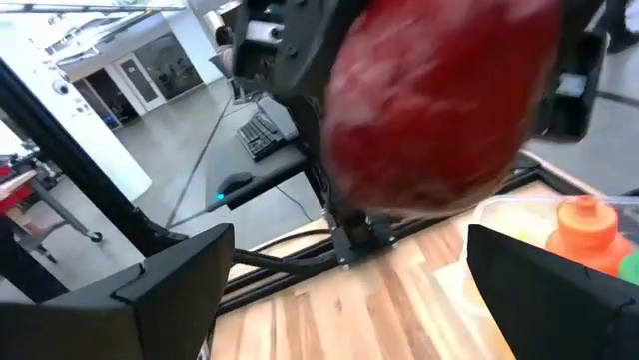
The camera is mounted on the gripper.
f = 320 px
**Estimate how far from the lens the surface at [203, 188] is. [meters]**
Around 3.37 m.

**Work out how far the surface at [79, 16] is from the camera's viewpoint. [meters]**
Around 4.18 m.

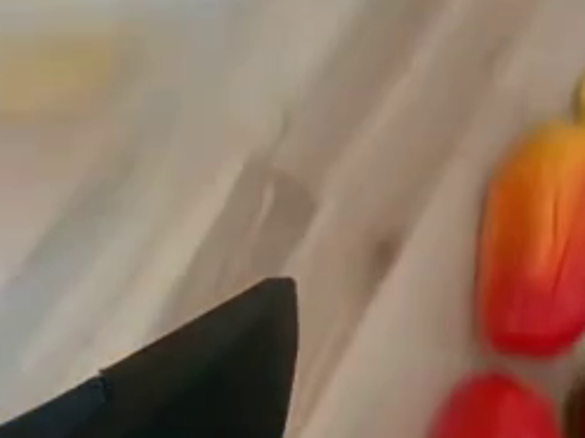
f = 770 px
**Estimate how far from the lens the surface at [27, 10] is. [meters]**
Around 0.20 m.

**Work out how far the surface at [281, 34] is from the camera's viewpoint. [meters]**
Around 0.37 m.

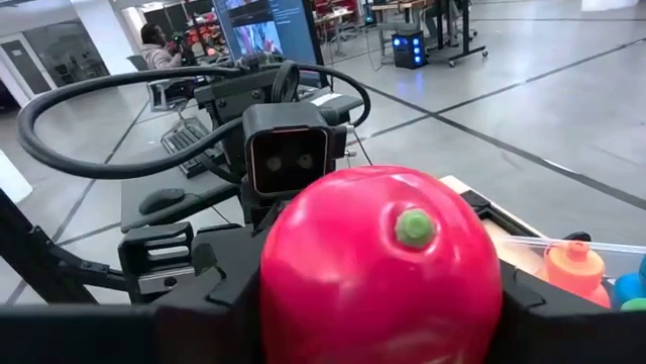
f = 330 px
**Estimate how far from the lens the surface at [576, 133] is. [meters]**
Around 2.31 m.

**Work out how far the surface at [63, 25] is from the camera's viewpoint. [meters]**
Around 4.42 m.

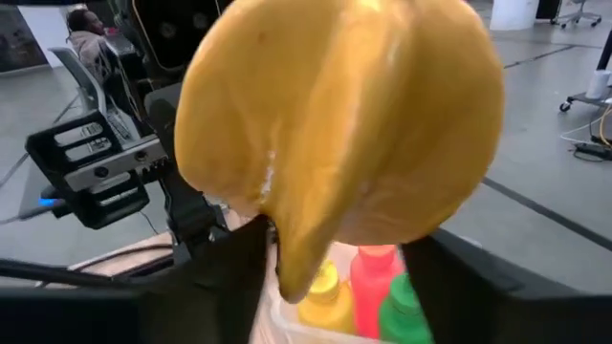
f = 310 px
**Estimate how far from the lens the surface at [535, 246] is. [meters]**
Around 1.59 m.

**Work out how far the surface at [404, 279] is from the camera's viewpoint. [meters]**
Around 0.34 m.

